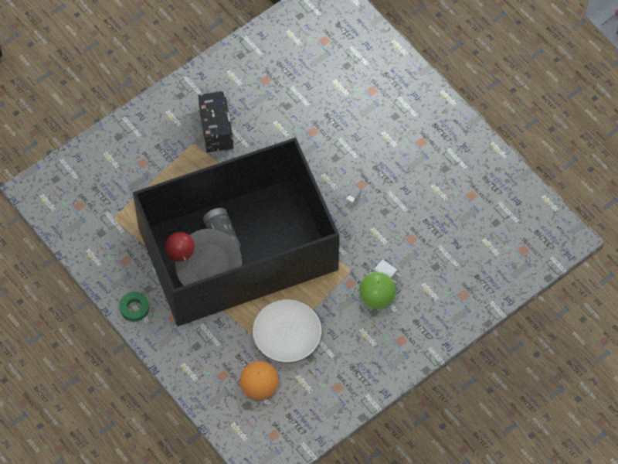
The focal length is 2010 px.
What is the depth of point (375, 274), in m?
4.37
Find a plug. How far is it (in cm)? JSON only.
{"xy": [354, 194], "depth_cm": 452.5}
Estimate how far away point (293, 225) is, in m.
4.50
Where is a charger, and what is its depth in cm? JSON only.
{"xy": [386, 269], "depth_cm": 443.4}
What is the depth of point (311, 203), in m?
4.46
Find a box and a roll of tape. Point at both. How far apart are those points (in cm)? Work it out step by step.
Box: pixel (215, 121), depth ≈ 454.9 cm
Roll of tape: pixel (134, 298), depth ≈ 440.4 cm
Difference in the image plane ≈ 43.2 cm
Depth difference = 454.9 − 440.4 = 14.5 cm
Distance = √(difference in the image plane² + depth difference²) = √(43.2² + 14.5²) = 45.6 cm
